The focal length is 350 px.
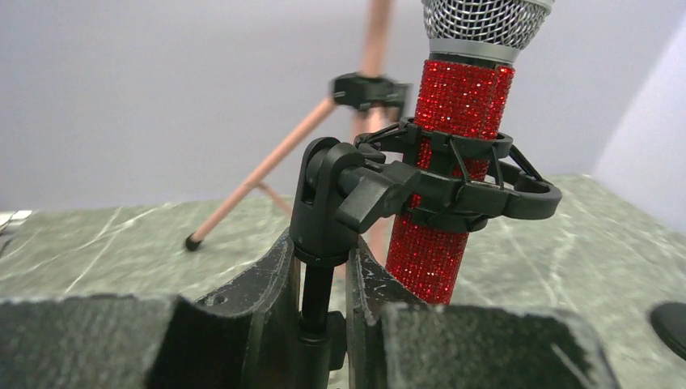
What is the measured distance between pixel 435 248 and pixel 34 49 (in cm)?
52.0

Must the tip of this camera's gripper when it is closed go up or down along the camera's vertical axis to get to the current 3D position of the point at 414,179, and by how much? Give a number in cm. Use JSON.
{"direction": "up", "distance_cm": 2.3}

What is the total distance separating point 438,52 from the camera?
0.150 meters

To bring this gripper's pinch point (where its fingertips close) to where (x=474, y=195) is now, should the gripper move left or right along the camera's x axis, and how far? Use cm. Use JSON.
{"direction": "right", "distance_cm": 5.7}

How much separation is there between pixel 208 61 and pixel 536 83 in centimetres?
58.8

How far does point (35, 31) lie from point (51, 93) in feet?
0.240

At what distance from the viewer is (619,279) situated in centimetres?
53.8

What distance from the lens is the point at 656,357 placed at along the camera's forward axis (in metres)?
0.426

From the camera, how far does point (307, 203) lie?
11.4 cm

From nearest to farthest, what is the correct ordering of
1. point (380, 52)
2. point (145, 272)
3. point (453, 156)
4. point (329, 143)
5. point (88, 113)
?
point (329, 143)
point (453, 156)
point (380, 52)
point (145, 272)
point (88, 113)

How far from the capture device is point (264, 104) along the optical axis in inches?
20.90

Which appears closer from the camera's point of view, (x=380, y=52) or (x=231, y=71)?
(x=380, y=52)

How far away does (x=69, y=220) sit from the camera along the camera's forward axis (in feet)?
1.632

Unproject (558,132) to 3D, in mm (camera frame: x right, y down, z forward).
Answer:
(470, -139, 752)

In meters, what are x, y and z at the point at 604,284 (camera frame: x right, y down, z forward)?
(0.399, 0.133, 0.525)

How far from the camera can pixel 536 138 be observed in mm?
745

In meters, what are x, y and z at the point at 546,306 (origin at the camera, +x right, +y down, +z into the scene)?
(0.279, 0.150, 0.473)

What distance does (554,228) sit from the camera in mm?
633

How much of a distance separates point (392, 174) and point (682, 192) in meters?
0.895

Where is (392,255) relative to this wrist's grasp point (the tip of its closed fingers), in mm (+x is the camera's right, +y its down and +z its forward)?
(33, 14, 38)

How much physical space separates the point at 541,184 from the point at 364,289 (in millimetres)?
120

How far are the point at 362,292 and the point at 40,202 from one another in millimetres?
615

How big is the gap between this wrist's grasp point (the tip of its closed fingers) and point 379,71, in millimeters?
199

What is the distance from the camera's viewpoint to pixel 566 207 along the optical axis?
0.702 metres

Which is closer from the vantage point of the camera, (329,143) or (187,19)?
(329,143)

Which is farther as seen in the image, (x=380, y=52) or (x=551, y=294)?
(x=551, y=294)

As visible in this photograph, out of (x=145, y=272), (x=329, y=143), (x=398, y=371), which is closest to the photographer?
(x=398, y=371)
